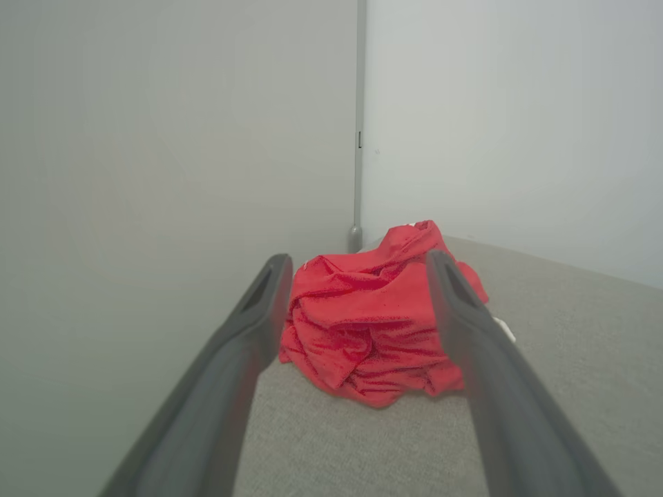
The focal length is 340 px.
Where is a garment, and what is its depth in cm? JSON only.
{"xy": [360, 337], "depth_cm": 28.5}
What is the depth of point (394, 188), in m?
0.781
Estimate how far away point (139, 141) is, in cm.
36.7
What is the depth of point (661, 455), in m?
0.227
